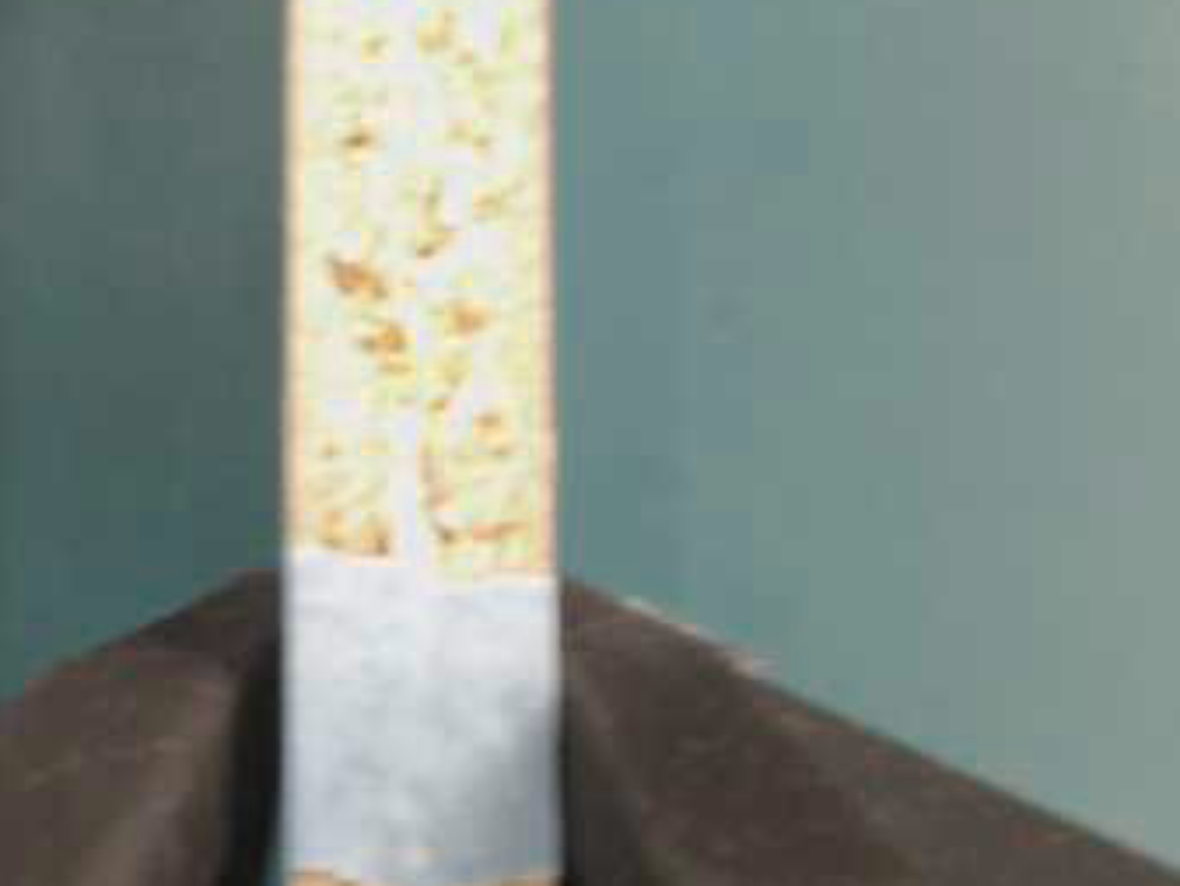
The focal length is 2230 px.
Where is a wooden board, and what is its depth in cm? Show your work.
Pixel: (421, 187)
Edge pixels: (284, 519), (550, 516)
Size in pixels = √((550 − 284)² + (519 − 516)²) = 266 px
Actual size ≈ 1.8 cm
Depth = focal length × actual size / size in pixels = 2230 × 1.8 / 266 = 15.1 cm
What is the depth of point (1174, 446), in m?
0.189
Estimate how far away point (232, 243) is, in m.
0.189
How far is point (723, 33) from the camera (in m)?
0.192
